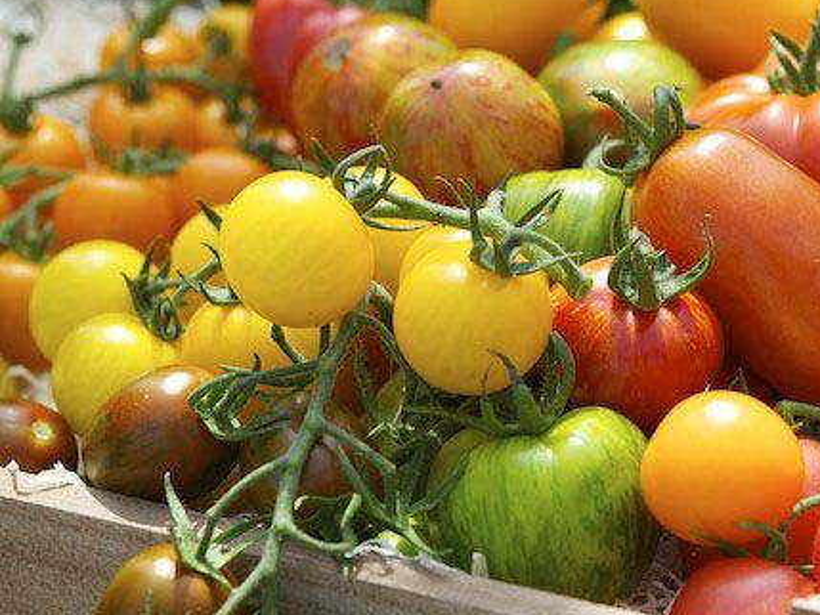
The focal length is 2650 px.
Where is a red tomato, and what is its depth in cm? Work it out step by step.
Pixel: (637, 348)
Endpoints: (555, 319), (715, 377)
Span in the image = √((715 - 555)² + (377 - 319)²) = 170 px
True span ≈ 4.2 cm
Depth = focal length × true span / span in the image = 2650 × 4.2 / 170 = 65.5 cm
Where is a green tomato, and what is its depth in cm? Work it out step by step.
Pixel: (551, 505)
Endpoints: (431, 484), (654, 524)
Span in the image = √((654 - 431)² + (524 - 484)²) = 227 px
True span ≈ 5.4 cm
Depth = focal length × true span / span in the image = 2650 × 5.4 / 227 = 63.0 cm
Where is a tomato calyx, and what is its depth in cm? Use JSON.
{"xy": [815, 50], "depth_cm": 71.5}
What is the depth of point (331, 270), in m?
0.626
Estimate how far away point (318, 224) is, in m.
0.623
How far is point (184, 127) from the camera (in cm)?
89.2
